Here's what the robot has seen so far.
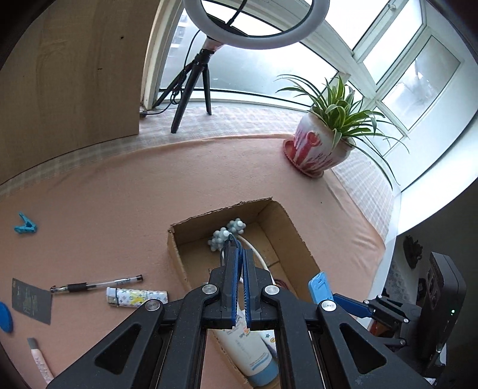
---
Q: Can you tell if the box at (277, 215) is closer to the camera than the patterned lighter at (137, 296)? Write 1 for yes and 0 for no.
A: 0
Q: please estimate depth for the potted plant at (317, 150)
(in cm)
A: 39.7
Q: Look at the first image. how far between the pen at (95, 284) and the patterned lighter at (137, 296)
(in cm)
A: 6.2
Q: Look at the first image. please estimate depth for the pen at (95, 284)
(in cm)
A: 16.4
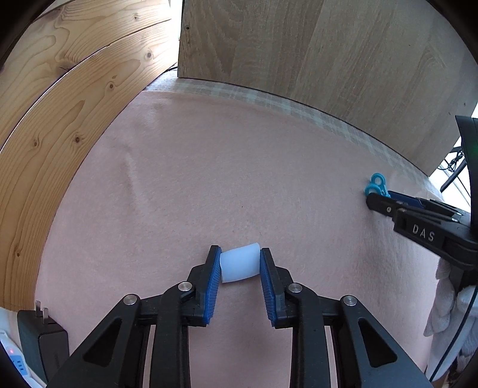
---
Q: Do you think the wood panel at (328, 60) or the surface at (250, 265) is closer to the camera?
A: surface at (250, 265)
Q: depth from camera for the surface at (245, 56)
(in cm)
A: 18.8
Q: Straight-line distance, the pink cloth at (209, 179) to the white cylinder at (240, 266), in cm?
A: 7.6
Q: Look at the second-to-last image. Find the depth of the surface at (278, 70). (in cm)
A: 56.9
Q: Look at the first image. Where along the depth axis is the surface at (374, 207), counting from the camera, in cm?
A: 61.0
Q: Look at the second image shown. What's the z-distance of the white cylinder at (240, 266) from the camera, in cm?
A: 11.5
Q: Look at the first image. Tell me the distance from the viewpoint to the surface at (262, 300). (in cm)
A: 7.6
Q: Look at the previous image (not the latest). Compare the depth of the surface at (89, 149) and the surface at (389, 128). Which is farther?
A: surface at (389, 128)
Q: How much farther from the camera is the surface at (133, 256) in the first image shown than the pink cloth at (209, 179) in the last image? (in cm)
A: 5.9
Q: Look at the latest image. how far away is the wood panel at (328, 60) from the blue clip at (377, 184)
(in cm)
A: 17.4
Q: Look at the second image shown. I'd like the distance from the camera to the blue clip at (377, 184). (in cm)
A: 17.2
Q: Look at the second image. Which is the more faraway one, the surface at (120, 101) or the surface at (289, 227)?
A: surface at (120, 101)
